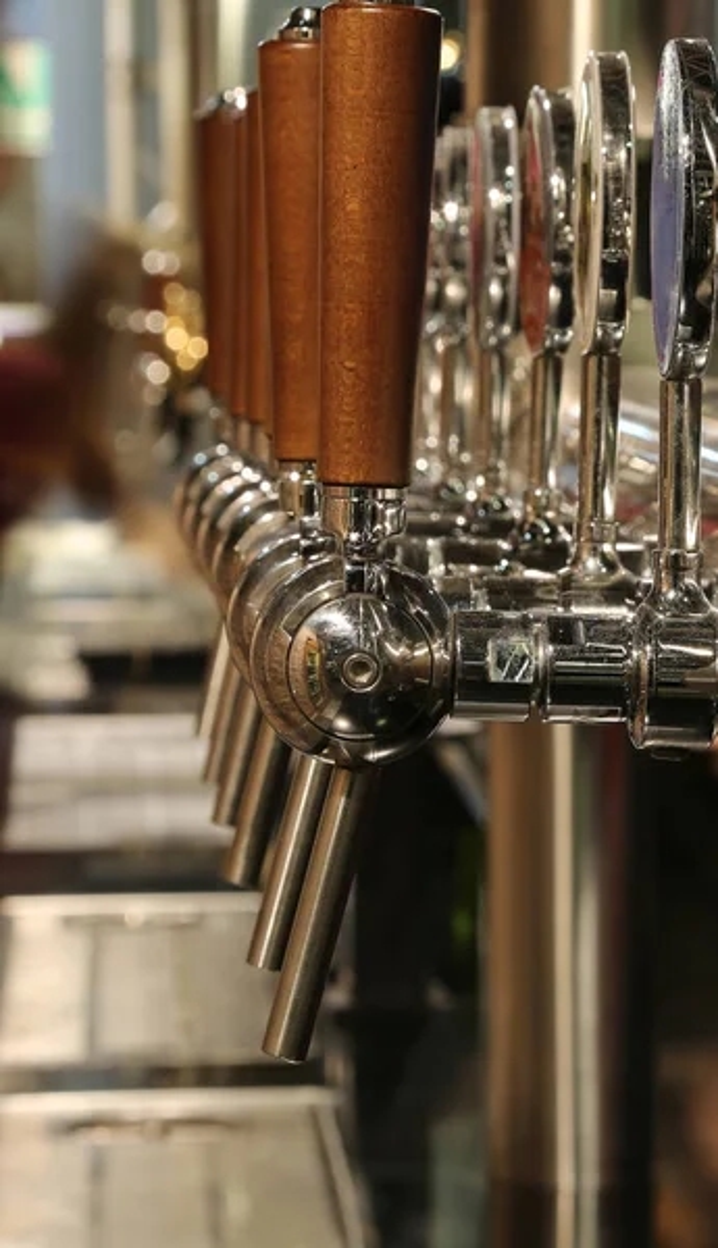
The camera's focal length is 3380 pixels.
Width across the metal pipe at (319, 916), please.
0.012 m
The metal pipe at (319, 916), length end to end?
0.084 m
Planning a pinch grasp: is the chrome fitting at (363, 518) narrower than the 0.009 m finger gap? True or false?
False
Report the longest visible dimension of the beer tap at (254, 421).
0.241 m
